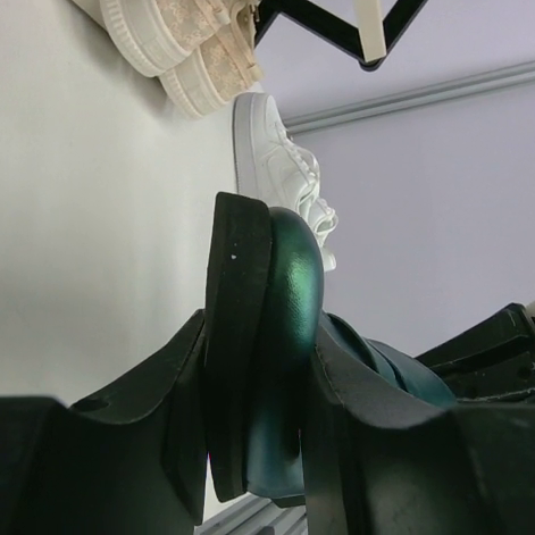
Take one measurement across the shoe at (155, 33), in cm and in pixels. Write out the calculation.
True span: about 8.2 cm
Edge pixels: (109, 33), (214, 33)
Span in pixels = 214 - 109 = 105 px
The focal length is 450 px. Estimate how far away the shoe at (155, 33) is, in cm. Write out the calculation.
Distance from the camera = focal length * true span / span in pixels = 450 * 8.2 / 105 = 35.1 cm
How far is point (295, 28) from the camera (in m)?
0.736
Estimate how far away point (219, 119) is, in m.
0.632
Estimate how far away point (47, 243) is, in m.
0.301
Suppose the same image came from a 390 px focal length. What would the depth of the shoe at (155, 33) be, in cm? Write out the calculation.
Distance from the camera = focal length * true span / span in pixels = 390 * 8.2 / 105 = 30.5 cm
